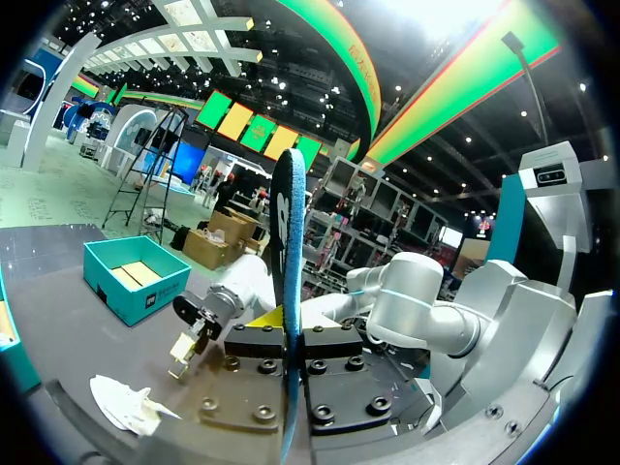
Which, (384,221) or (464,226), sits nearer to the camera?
(384,221)

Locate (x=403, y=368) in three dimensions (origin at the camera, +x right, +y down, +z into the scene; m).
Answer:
(1.386, 1.877, 2.089)

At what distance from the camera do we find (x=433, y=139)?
14.465 feet

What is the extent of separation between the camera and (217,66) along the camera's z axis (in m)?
4.587

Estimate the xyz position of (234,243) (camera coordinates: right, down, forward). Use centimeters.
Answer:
(-111.2, 20.0, 326.9)

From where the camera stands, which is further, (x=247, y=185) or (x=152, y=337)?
(x=247, y=185)

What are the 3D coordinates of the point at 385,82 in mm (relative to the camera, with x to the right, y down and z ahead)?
(2037, -3657, 3757)

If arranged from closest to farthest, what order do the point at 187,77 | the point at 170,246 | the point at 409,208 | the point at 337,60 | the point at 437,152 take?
1. the point at 409,208
2. the point at 170,246
3. the point at 337,60
4. the point at 437,152
5. the point at 187,77

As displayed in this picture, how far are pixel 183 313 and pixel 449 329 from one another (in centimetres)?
53.9

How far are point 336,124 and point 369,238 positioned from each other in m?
5.377

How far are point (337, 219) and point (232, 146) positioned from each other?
5.864 metres

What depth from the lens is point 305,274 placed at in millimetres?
2477

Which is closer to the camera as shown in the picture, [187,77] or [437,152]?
[437,152]

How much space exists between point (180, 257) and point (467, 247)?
24.870 ft

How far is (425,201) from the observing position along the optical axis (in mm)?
6508

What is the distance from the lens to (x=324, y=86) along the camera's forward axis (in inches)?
185.32

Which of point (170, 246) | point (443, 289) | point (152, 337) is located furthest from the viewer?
point (443, 289)

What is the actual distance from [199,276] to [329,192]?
5.720 feet

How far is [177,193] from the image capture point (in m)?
4.702

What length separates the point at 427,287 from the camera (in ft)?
1.012

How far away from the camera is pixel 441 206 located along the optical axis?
246.16 inches

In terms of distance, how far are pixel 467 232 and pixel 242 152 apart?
8374mm

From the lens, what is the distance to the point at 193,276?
962 mm
